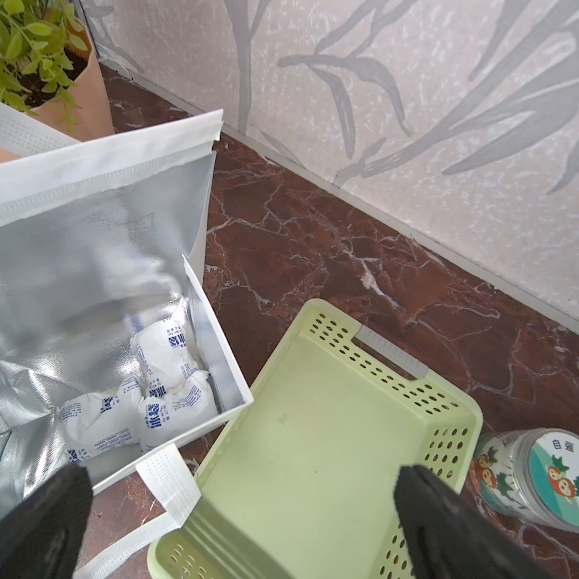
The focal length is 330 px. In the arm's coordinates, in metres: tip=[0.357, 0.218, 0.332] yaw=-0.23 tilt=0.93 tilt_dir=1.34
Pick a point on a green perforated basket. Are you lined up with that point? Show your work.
Green perforated basket: at (296, 475)
Where the gripper would land if it went straight down: (242, 469)
Offset right in the image ≈ 0.063 m
Offset up in the image ≈ -0.006 m
Image right, in the arm's axes = (cos(yaw), sin(yaw)) = (cos(-0.23), sin(-0.23)) = (0.974, -0.228)
Image up, in the arm's axes = (-sin(yaw), cos(yaw)) = (0.228, 0.974)
Move = offset right * image right + offset up * image up = 0.063 * (0.974, -0.228) + (-0.006) * (0.228, 0.974) = (0.060, -0.020) m
New position = tip + move = (0.357, 0.218) + (0.060, -0.020) = (0.417, 0.198) m
Distance to move = sqrt(0.060^2 + (-0.020)^2) = 0.063 m
Lined up (within 0.02 m)? 0.063 >= 0.02, so no
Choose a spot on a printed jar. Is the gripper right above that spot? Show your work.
Printed jar: at (540, 475)
Where the gripper would land if it went straight down: (242, 469)
Offset right in the image ≈ 0.285 m
Offset up in the image ≈ -0.003 m
Image right, in the arm's axes = (cos(yaw), sin(yaw)) = (cos(-0.23), sin(-0.23)) = (0.974, -0.228)
Image up, in the arm's axes = (-sin(yaw), cos(yaw)) = (0.228, 0.974)
Move = offset right * image right + offset up * image up = 0.285 * (0.974, -0.228) + (-0.003) * (0.228, 0.974) = (0.277, -0.068) m
New position = tip + move = (0.357, 0.218) + (0.277, -0.068) = (0.634, 0.150) m
Distance to move = sqrt(0.277^2 + (-0.068)^2) = 0.285 m
Lined up (within 0.02 m)? 0.285 >= 0.02, so no
